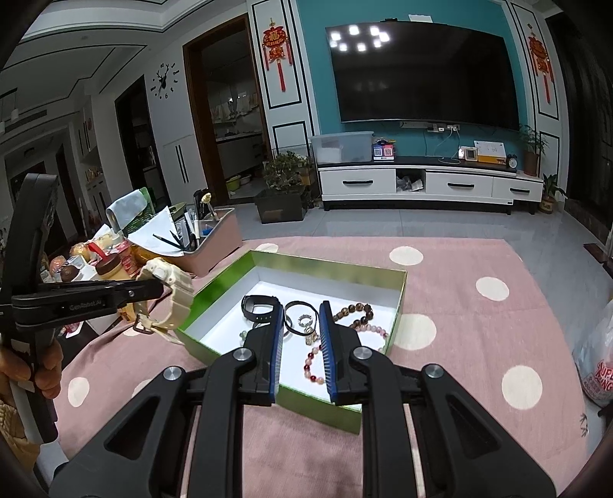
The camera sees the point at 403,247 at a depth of forty-nine centimetres.
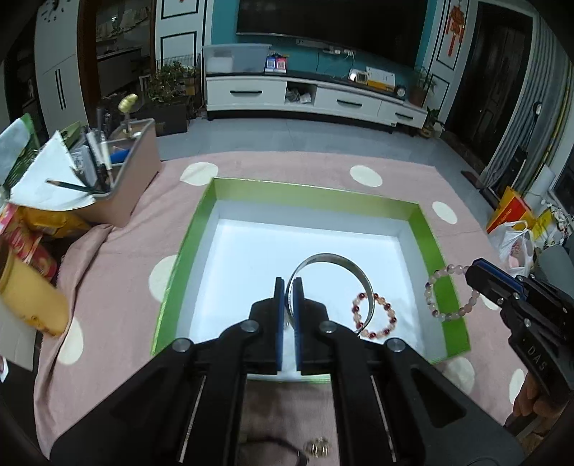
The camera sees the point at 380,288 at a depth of twenty-six centimetres.
